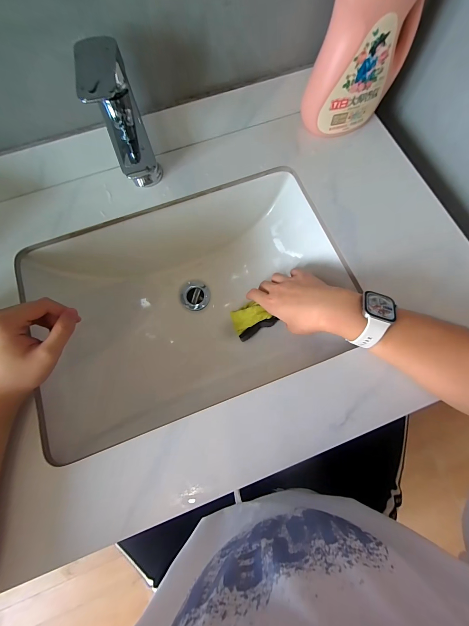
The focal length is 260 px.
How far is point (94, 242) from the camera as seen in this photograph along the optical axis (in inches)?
17.44

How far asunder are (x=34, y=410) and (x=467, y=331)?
1.677ft

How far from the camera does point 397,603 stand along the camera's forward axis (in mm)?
183

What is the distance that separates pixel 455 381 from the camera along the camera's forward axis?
0.265 m

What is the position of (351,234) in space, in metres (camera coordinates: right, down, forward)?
(0.166, -0.112, 0.365)

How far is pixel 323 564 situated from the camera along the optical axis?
0.227 metres

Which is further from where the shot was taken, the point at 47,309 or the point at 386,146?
the point at 386,146

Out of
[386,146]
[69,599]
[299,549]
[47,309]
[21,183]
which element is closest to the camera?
[299,549]

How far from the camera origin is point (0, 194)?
36.3cm

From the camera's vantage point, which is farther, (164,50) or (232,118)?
(232,118)

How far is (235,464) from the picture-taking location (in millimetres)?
290

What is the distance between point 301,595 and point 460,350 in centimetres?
26.8

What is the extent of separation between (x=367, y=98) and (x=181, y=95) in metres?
0.273

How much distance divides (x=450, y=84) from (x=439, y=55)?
4.6 cm

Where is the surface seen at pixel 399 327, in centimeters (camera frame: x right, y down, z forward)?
(18.2, 1.6, 28.1)

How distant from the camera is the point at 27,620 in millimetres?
968

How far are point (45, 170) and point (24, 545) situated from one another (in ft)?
1.557

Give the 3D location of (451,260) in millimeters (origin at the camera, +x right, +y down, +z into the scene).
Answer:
(307, -74, 362)

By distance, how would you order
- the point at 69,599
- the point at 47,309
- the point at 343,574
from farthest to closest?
the point at 69,599
the point at 47,309
the point at 343,574

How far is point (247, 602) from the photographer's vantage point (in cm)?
22.8

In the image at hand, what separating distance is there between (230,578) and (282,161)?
539mm

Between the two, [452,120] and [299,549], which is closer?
[299,549]

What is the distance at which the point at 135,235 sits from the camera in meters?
0.475
